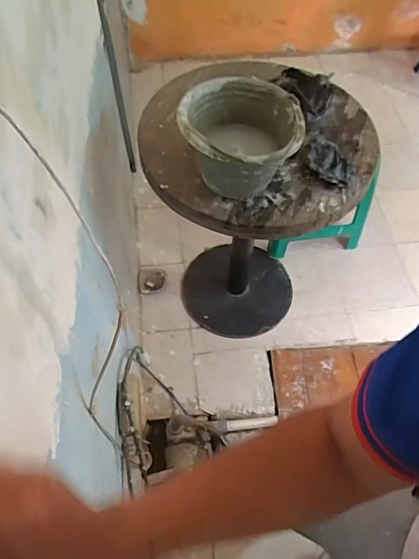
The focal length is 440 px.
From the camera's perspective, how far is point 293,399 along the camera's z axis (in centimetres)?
150.9

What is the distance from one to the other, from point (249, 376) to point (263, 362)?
0.075 metres

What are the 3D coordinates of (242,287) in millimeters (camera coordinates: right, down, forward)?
(132, 32, 1727)

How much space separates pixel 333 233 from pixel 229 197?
90.6cm

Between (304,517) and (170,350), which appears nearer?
(304,517)

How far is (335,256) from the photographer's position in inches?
70.95

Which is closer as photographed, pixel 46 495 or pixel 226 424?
pixel 46 495

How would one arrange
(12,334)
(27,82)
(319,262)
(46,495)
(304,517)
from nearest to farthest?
1. (46,495)
2. (304,517)
3. (12,334)
4. (27,82)
5. (319,262)

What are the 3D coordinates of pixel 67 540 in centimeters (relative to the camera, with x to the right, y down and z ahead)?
(-9.8, 18.1, 30.3)

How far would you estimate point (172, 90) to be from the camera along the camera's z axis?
4.186 feet

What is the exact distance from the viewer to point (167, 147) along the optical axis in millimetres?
1082

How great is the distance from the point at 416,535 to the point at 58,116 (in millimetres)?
843

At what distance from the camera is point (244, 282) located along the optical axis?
1.736 m

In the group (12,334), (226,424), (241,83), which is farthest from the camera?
(226,424)

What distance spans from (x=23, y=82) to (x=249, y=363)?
3.865 ft

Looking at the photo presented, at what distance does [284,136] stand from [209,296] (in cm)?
82.1

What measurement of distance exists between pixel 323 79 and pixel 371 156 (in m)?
0.225

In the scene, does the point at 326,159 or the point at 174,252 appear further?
the point at 174,252

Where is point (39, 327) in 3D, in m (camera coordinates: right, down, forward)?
(-0.219, 0.063, 0.578)

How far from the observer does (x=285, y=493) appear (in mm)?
365

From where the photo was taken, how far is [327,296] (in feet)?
5.630

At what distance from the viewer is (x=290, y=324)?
5.426 ft

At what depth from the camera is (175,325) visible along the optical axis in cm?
165.1
